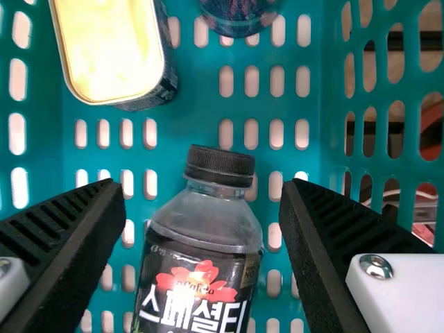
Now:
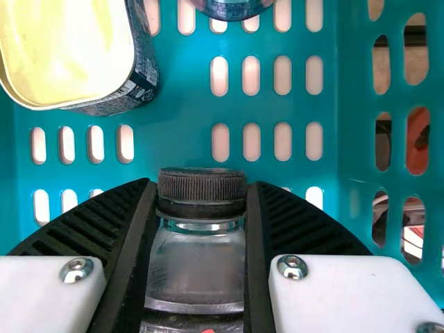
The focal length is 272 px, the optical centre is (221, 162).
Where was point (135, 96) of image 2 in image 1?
[161, 95]
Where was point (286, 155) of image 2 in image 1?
[279, 145]
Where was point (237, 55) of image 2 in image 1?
[241, 65]
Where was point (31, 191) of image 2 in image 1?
[74, 170]
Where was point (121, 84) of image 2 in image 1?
[154, 86]
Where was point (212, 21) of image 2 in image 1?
[222, 37]
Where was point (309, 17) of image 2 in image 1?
[299, 35]
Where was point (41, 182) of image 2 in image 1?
[82, 163]
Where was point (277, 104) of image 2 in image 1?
[272, 104]
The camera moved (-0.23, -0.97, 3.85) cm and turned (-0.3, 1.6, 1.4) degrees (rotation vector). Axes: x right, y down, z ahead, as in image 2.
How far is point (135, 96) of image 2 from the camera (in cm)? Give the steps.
Match in image 1: (161, 95)
Lens distortion: small
Corrected for the turn = (161, 95) rotated by (0.3, -1.6, -1.4) degrees = (151, 95)
Parallax in x = 151 − 135 = 16 px
Pixels from centre = 151 − 221 = -70 px
Depth = (focal length × move right − pixels from centre × move ahead) / parallax = (272 × (-0.23) − (-70) × 3.85) / 16 = (-62.56 − (-269.5)) / 16 = 206.94 / 16 = 12.9 cm
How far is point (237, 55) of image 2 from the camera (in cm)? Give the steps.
Match in image 1: (241, 65)
Lens distortion: small
Corrected for the turn = (241, 65) rotated by (0.3, -1.6, -1.4) degrees = (231, 63)
Parallax in y = 63 − 55 = 8 px, too small to triangulate
Depth by eye ≈ 15.3 cm
